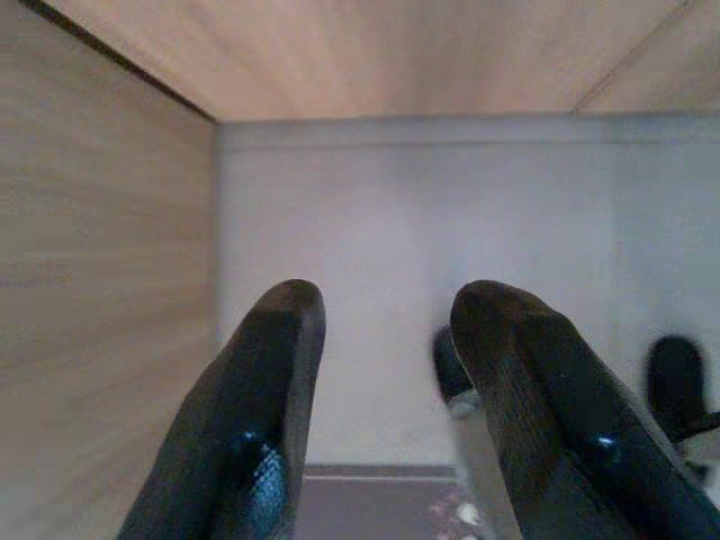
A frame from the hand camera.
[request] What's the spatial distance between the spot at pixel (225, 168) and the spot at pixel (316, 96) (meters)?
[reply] 0.188 meters
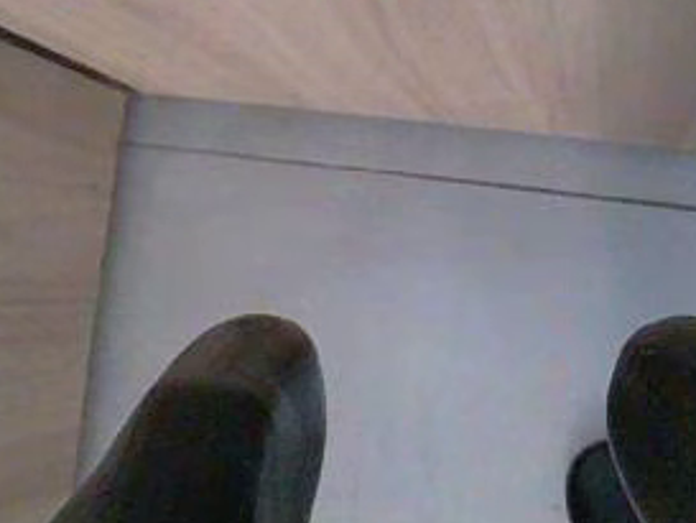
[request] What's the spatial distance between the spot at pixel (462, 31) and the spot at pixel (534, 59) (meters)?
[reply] 0.044 meters
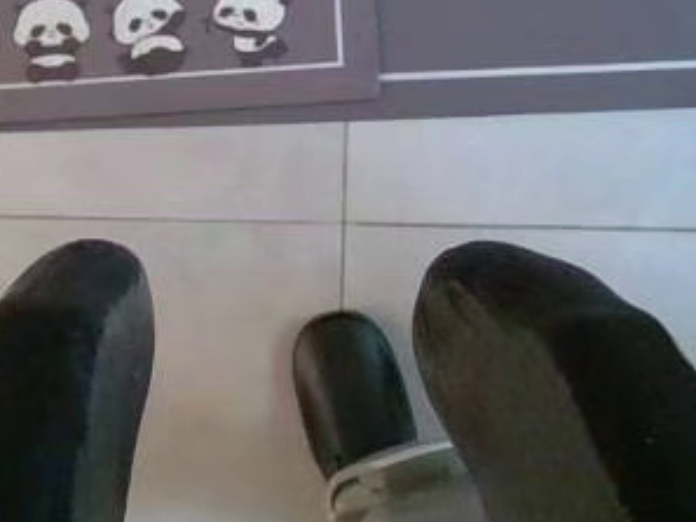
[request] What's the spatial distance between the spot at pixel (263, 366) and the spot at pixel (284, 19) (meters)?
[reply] 0.233 meters
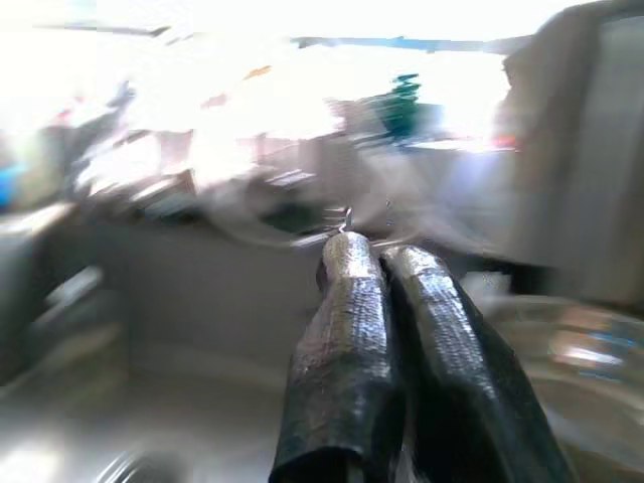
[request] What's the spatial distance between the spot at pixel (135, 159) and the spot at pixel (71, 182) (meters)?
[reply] 0.097 meters
